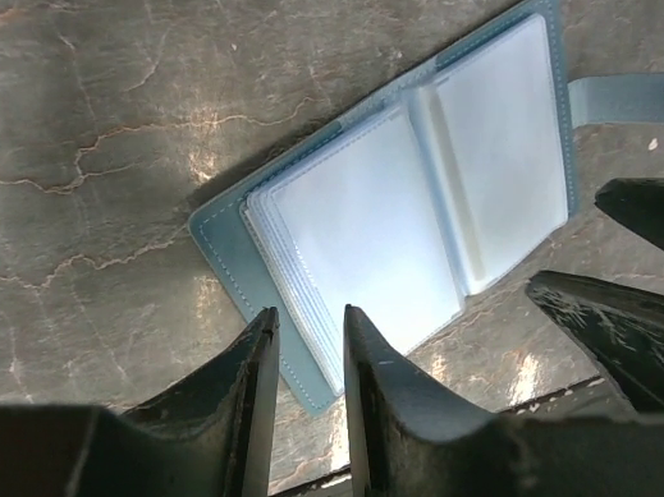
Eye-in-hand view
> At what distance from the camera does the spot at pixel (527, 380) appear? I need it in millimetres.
~286 millimetres
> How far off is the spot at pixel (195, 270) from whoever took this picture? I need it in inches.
~6.3 inches
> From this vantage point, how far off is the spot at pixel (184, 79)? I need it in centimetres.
~13.8 centimetres
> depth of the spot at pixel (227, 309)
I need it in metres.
~0.170 metres
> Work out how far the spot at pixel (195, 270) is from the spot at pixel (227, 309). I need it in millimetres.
~20 millimetres
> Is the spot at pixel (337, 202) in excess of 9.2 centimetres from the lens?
yep
